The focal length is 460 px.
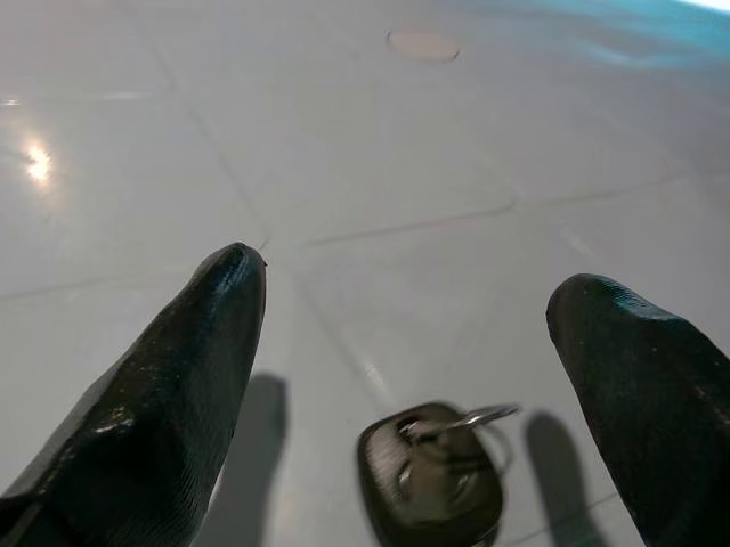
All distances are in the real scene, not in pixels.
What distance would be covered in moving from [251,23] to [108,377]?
11.17 inches

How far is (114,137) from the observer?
189 mm

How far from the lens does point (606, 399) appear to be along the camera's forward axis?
0.081 metres

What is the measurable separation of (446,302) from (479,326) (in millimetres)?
14

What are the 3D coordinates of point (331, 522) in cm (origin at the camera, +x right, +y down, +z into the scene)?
(-0.8, 6.0, 10.7)

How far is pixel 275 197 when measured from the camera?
0.595 ft

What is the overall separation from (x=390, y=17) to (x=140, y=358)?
33.9 centimetres

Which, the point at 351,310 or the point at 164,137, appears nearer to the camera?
the point at 351,310

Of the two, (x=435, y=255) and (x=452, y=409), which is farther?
(x=435, y=255)

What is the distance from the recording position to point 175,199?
0.562ft

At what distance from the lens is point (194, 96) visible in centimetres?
22.0

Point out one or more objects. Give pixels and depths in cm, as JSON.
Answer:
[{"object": "dark-headed key", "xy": [430, 472], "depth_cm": 11.1}]

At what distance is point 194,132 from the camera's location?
20.1cm

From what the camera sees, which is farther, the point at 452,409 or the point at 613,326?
the point at 452,409

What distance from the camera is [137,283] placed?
0.471 feet

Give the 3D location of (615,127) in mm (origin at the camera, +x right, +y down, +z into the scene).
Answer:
(155, -86, 283)

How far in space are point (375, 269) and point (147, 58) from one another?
6.83 inches

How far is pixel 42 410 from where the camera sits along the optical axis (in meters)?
0.113
